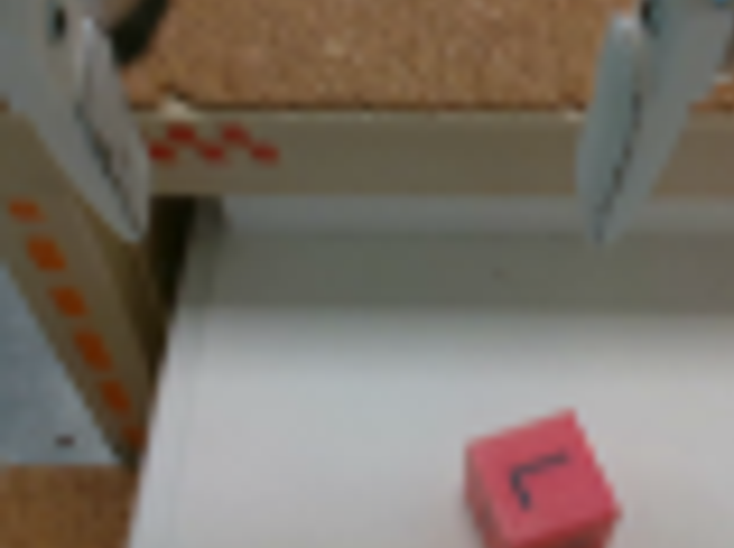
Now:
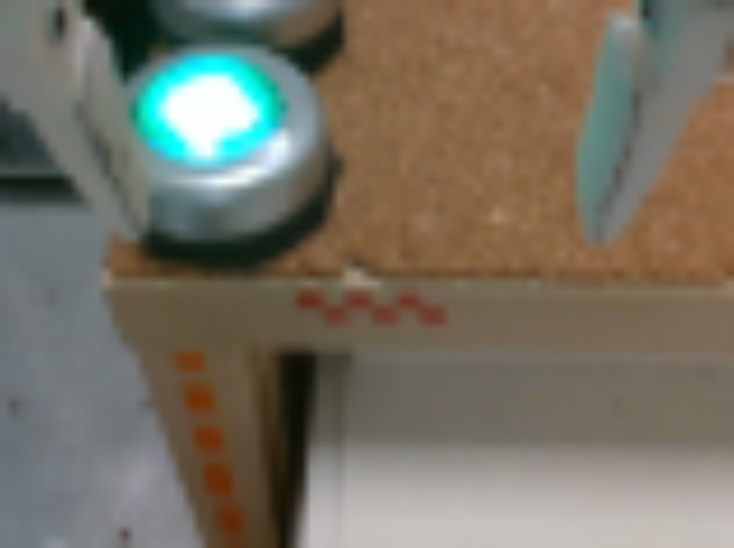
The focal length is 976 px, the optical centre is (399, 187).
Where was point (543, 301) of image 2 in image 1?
[376, 134]
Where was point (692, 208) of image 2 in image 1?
[540, 37]
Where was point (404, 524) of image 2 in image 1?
[261, 382]
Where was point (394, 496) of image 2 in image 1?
[255, 356]
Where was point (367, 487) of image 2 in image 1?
[227, 347]
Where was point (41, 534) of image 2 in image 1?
out of view
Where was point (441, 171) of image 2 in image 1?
[280, 4]
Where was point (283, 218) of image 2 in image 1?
hidden
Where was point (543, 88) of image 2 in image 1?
out of view
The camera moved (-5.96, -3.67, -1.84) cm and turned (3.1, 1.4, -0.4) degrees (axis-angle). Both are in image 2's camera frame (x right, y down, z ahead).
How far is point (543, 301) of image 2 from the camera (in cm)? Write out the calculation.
Match in image 1: (376, 134)
Lens distortion: small
Without the rotation = (376, 134) rotated by (-3.1, -1.4, 0.4) degrees = (352, 187)
Disparity in x = 352 - 543 = -191 px
Pixels from centre = 352 - 399 = -47 px
Depth = (focal length * move right - pixels from centre * move ahead) / disparity = (976 * (-5.96) - (-47) * (-1.84)) / (-191) = (-5816.96 - 86.48) / (-191) = -5903.44 / (-191) = 30.9 cm
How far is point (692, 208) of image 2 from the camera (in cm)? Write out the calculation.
Match in image 1: (540, 37)
Lens distortion: small
Without the rotation = (540, 37) rotated by (-3.1, -1.4, 0.4) degrees = (516, 92)
Disparity in x = 516 - 692 = -176 px
Pixels from centre = 516 - 399 = 117 px
Depth = (focal length * move right - pixels from centre * move ahead) / disparity = (976 * (-5.96) - 117 * (-1.84)) / (-176) = (-5816.96 - (-215.28)) / (-176) = -5601.68 / (-176) = 31.8 cm
